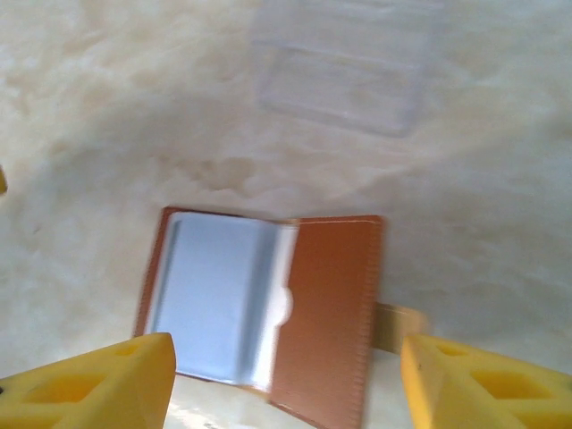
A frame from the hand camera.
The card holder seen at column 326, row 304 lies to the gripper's right.
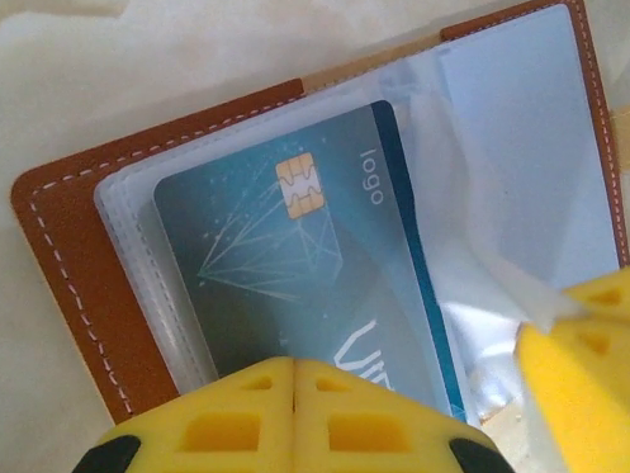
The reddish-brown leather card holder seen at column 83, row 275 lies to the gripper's left.
